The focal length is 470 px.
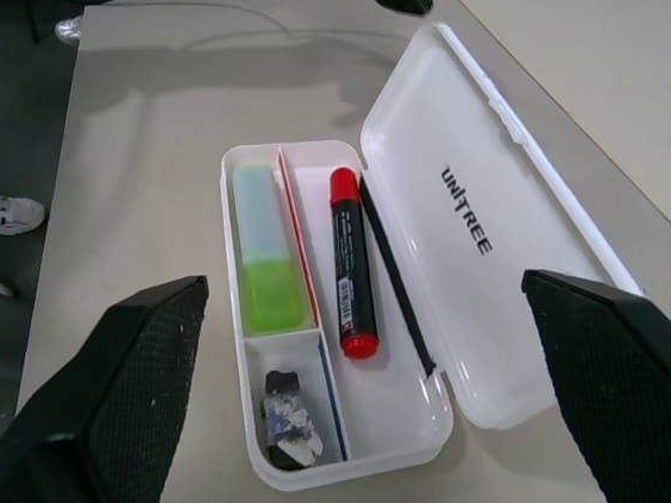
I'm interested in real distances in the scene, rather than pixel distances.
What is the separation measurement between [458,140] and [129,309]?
190mm

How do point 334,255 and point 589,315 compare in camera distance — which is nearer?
point 589,315

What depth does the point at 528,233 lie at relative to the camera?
0.186m

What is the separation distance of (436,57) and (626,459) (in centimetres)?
23.1

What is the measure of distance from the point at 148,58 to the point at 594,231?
0.354 metres

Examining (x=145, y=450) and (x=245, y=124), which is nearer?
(x=145, y=450)

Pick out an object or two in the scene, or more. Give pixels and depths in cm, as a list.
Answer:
- pencil case (480, 217): 21.2 cm

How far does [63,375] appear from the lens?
0.062 m

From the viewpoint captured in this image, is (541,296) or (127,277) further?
(127,277)

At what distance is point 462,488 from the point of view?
0.652 ft

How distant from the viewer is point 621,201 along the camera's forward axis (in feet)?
1.081

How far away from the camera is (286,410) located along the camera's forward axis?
0.675 ft

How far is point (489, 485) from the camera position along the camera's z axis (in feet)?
0.656

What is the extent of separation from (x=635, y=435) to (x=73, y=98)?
38.1 centimetres

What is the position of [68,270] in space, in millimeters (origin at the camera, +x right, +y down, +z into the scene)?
(-144, 10, 250)

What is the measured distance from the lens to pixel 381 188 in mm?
282

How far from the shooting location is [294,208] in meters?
0.280

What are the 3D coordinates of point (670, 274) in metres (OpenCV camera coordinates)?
(0.208, 0.014, 0.291)
